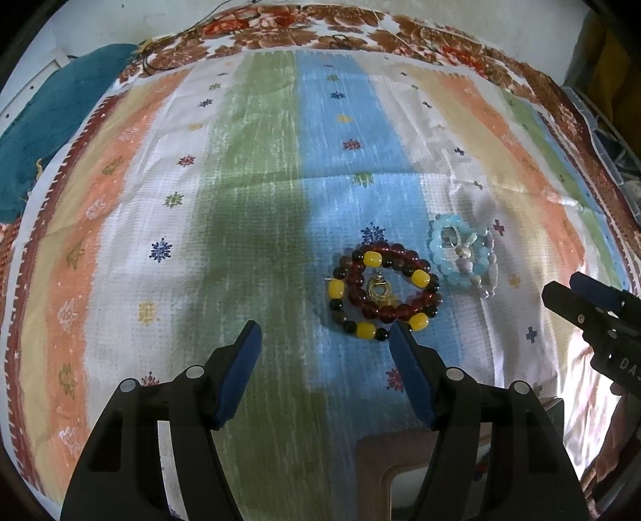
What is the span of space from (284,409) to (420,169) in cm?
25.2

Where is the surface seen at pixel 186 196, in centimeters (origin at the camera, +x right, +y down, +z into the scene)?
(-13.6, -6.7, 20.7)

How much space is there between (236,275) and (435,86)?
479mm

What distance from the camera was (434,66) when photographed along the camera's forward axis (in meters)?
0.409

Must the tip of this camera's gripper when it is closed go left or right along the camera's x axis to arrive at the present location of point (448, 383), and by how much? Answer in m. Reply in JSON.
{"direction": "right", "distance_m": 0.041}

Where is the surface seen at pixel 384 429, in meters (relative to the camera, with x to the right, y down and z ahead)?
(0.042, 0.116, 0.141)

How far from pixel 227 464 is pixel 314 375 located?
93mm

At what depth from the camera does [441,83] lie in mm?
361

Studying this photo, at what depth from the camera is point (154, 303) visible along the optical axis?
160 mm

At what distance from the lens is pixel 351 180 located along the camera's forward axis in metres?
0.222

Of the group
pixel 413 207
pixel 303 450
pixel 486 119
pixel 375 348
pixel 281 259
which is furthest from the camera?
pixel 486 119

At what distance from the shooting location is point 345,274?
182 mm

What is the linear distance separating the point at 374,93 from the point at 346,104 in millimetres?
63

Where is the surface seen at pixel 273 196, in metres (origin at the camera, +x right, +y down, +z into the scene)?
(-0.046, -0.062, 0.213)

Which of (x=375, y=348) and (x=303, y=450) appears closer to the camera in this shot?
(x=303, y=450)

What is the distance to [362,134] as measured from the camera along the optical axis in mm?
255

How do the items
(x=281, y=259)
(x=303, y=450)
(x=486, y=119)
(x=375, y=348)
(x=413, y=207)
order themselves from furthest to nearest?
1. (x=486, y=119)
2. (x=413, y=207)
3. (x=281, y=259)
4. (x=375, y=348)
5. (x=303, y=450)

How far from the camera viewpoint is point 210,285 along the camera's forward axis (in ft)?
0.571

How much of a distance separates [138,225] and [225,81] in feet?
0.941

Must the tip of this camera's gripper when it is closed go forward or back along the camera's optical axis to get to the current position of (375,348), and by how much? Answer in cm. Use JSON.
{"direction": "forward", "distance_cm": 3.6}

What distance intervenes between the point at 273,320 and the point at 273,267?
4.1 cm

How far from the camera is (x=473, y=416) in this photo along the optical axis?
0.052 meters

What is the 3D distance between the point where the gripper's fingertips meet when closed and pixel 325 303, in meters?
0.048

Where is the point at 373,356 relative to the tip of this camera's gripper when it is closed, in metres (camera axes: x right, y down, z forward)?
(0.035, 0.030, 0.033)

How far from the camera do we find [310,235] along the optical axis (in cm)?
20.0

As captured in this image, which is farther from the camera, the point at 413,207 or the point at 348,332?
the point at 413,207

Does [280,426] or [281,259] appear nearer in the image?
[280,426]
